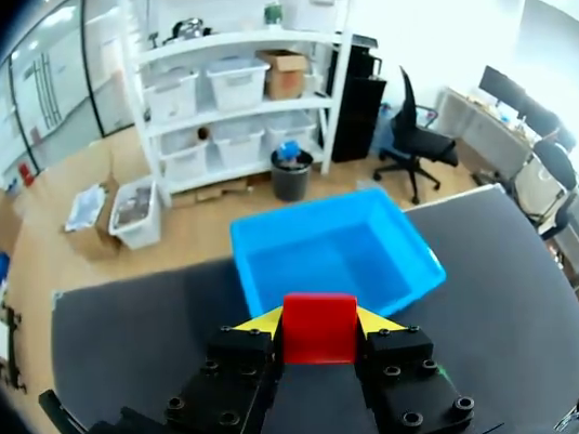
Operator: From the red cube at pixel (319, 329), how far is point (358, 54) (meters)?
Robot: 1.694
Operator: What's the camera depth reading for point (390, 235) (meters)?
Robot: 0.320
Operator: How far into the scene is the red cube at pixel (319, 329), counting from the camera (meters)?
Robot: 0.094
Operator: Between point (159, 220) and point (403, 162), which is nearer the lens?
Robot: point (159, 220)
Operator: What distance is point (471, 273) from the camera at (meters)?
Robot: 0.302
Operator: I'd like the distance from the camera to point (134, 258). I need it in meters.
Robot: 1.141
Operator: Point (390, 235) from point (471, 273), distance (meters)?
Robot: 0.185
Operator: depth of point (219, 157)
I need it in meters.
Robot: 1.363
